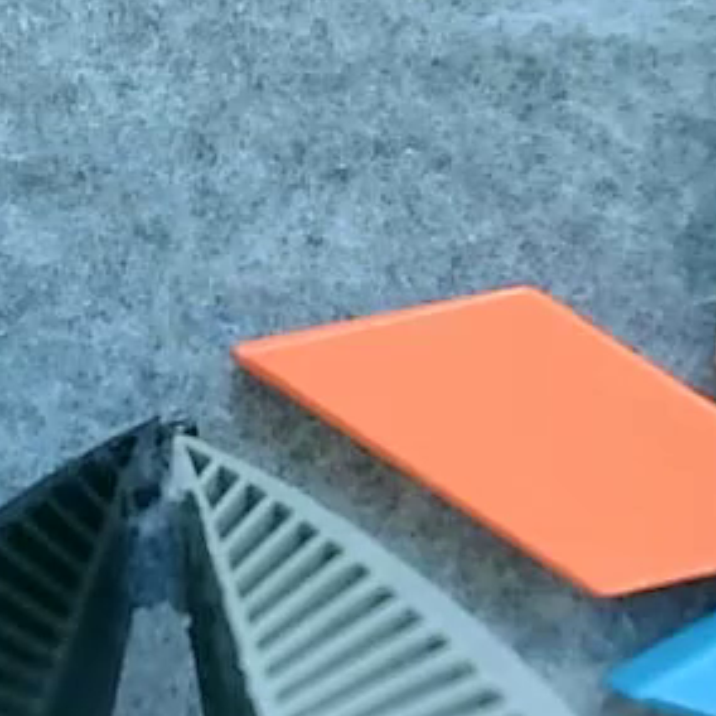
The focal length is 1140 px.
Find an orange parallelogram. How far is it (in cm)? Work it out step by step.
Pixel: (518, 412)
Opposite edges: (502, 535), (624, 347)
Apparent span = √((624 - 502)² + (535 - 347)²) = 224 px
True span ≈ 2.4 cm
Distance = focal length · true span / apparent span = 1140 · 2.4 / 224 = 12.2 cm
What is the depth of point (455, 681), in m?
0.086
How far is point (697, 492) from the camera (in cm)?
12.3
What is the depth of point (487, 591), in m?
0.131
